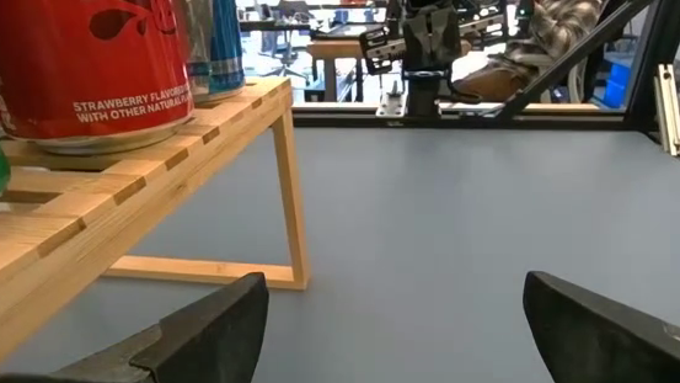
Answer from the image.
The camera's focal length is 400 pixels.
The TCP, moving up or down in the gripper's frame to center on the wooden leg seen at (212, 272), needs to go 9.8 cm down.
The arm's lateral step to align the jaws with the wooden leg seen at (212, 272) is 13.4 cm to the left.
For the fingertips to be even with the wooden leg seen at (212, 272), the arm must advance 20.2 cm.
